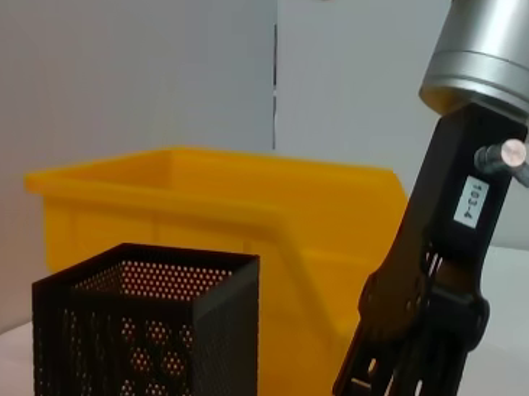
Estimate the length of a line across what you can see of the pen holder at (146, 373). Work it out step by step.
True span ≈ 9.8 cm
Edges: (32, 359), (257, 359)
Apparent span = 257 − 32 = 225 px
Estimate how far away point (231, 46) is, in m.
0.844
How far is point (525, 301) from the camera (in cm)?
70.0
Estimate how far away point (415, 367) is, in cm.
32.0
